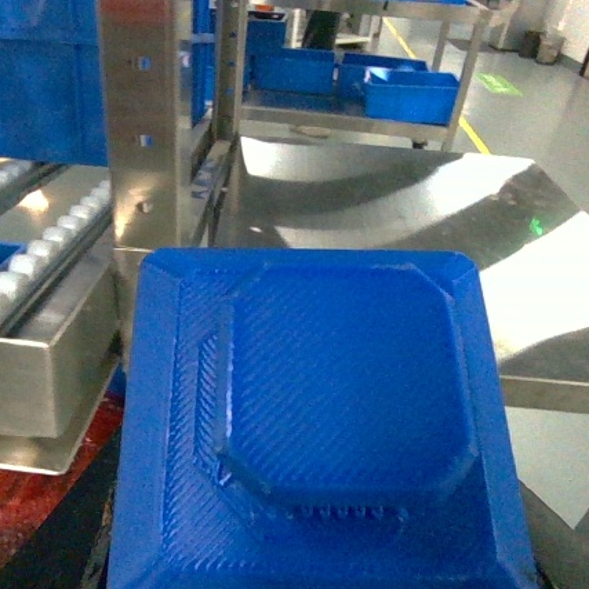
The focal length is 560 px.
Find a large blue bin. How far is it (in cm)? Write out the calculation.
Pixel: (317, 466)
Edges: (123, 433), (508, 433)
Span in the image = 508 - 123 = 385 px
Real span ≈ 4.3 cm
Depth = focal length · real span / span in the image = 560 · 4.3 / 385 = 6.3 cm
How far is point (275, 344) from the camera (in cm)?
6.4
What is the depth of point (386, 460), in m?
0.060
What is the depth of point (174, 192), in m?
0.391
